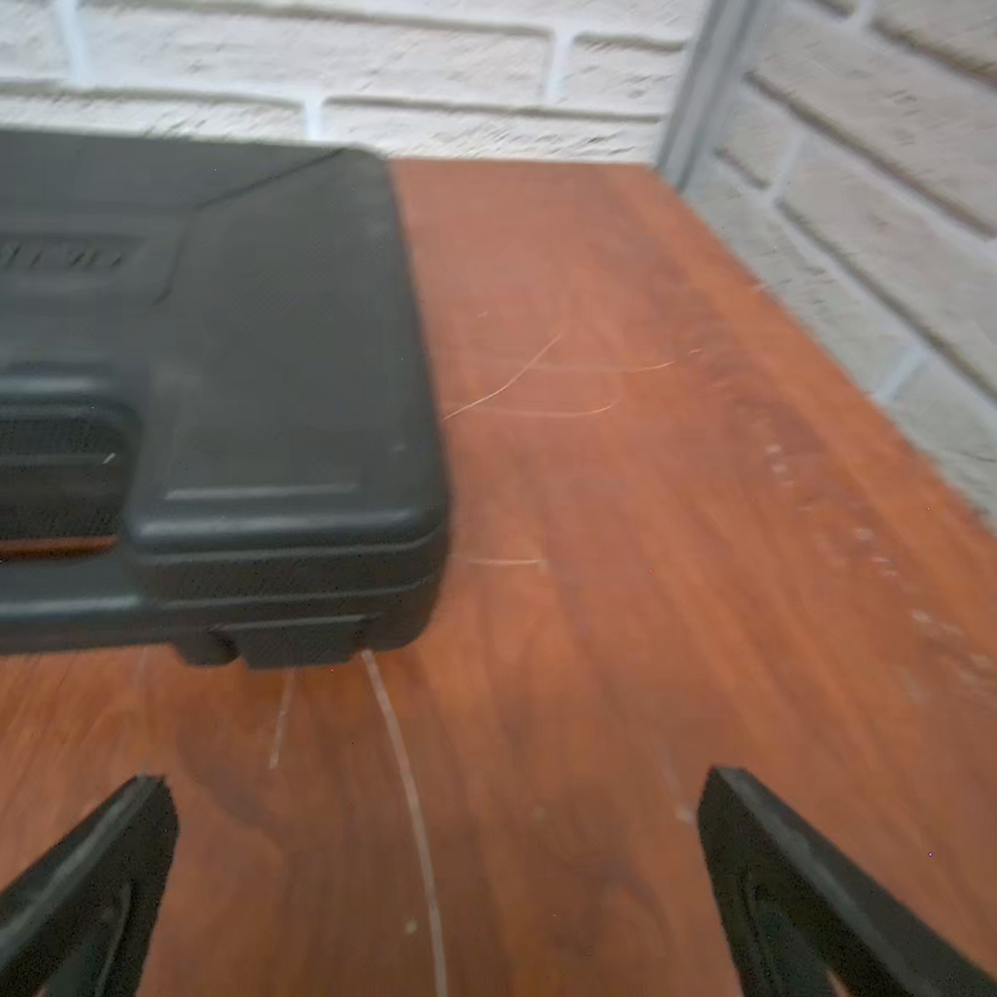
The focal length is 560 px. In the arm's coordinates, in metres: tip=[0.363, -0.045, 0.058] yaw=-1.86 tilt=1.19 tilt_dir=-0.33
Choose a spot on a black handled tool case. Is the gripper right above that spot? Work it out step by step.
Black handled tool case: at (17, 387)
Going straight down, the gripper lands at: (422, 869)
Gap right in the picture ≈ -0.103 m
Gap up in the picture ≈ 0.078 m
Picture right, in the arm's axes = (cos(yaw), sin(yaw)) = (cos(-1.86), sin(-1.86)) = (-0.285, -0.958)
Picture up, in the arm's axes = (-sin(yaw), cos(yaw)) = (0.958, -0.285)
Move = gap right · picture right + gap up · picture up = -0.103 · (-0.285, -0.958) + 0.078 · (0.958, -0.285) = (0.104, 0.076) m
Goal = tip + move = (0.363, -0.045) + (0.104, 0.076) = (0.467, 0.031) m
Length of the move = √(0.104² + 0.076²) = 0.129 m
Lined up (within 0.02 m)? 0.129 ≥ 0.02, so no
